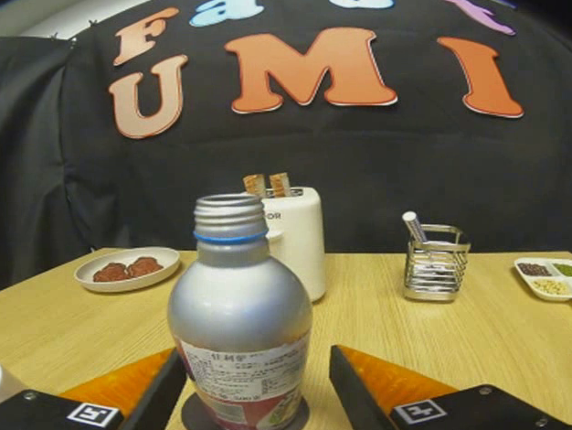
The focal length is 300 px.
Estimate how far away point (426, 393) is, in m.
0.091
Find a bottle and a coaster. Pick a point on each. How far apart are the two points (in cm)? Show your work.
Bottle: at (241, 320), depth ≈ 12.1 cm
Coaster: at (203, 427), depth ≈ 19.2 cm
Offset across the image ≈ 12.9 cm
Depth offset = 19.2 - 12.1 = 7.1 cm
Total distance = √(offset across the image² + depth offset²) = √(12.9² + 7.1²) = 14.7 cm
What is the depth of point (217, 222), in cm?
12.2
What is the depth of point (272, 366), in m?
0.132
